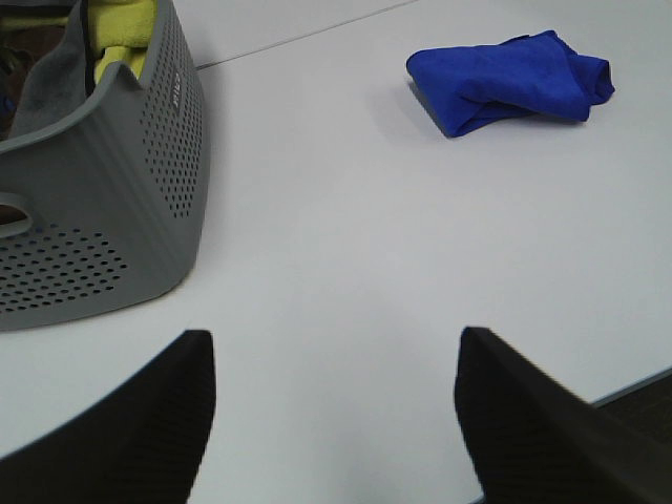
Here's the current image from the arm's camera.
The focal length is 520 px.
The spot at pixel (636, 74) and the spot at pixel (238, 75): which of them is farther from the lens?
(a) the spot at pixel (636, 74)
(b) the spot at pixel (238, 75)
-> b
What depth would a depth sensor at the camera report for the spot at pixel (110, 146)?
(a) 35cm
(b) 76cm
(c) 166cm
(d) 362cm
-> a
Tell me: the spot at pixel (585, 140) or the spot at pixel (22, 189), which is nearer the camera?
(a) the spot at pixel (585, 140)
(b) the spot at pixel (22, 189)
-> b
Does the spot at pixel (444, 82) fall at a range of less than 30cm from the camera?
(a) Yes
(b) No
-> b
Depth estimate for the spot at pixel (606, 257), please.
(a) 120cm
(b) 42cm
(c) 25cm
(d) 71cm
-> b
